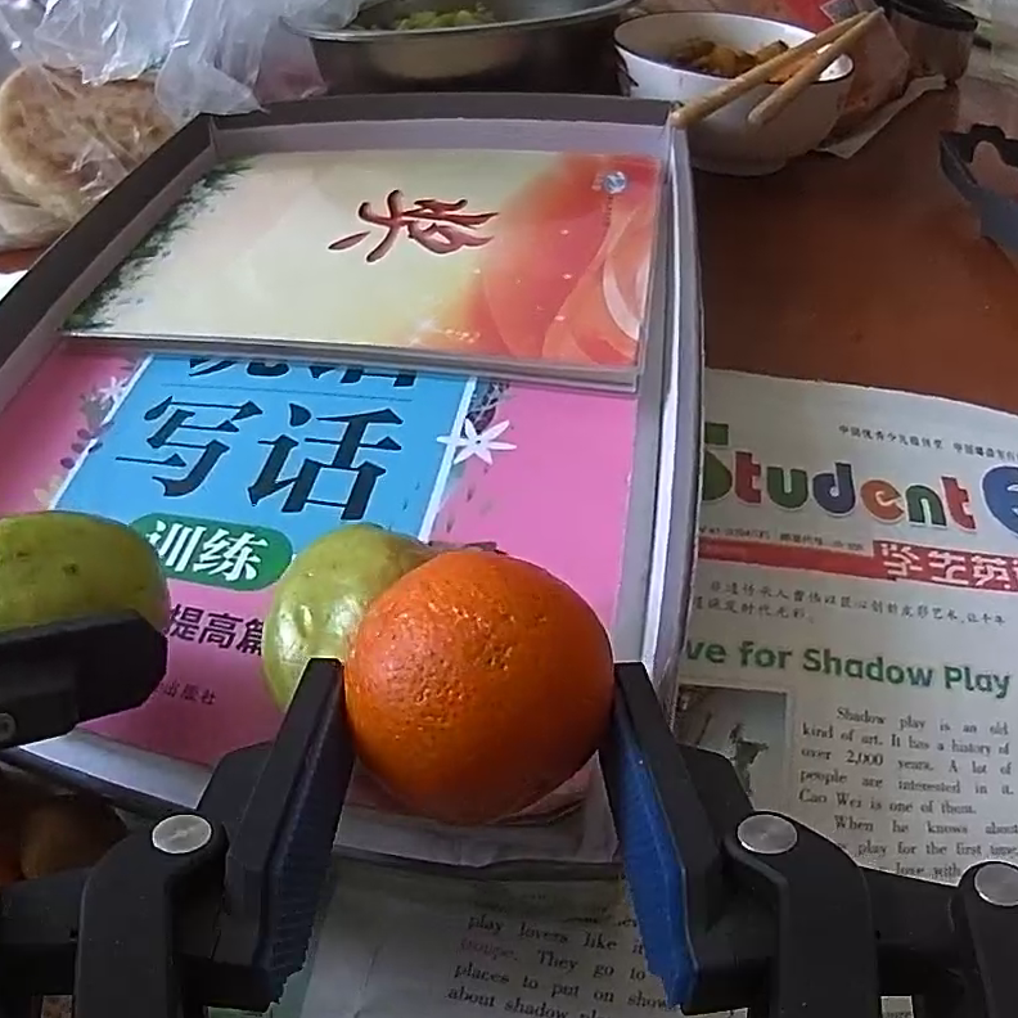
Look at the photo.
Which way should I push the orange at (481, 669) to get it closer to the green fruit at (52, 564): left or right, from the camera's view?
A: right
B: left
B
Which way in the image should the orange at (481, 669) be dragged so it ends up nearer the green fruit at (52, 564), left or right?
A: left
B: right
A
